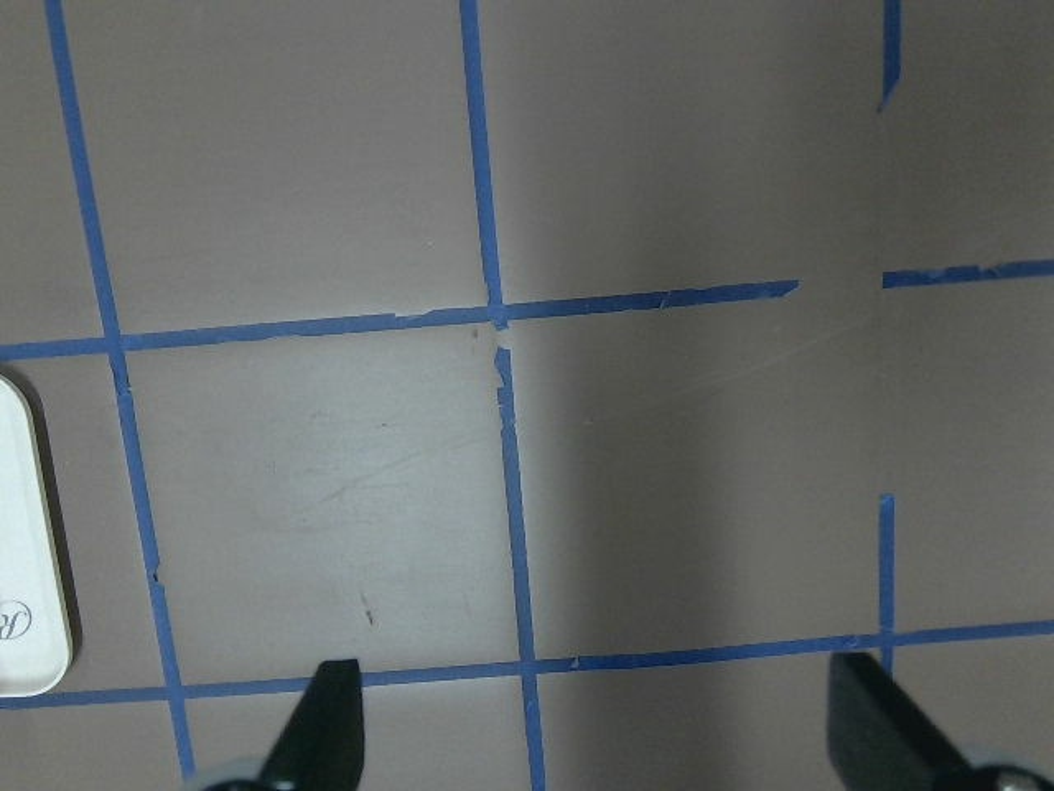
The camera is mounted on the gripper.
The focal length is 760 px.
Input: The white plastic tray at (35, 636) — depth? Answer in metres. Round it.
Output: Its depth is about 0.51 m.
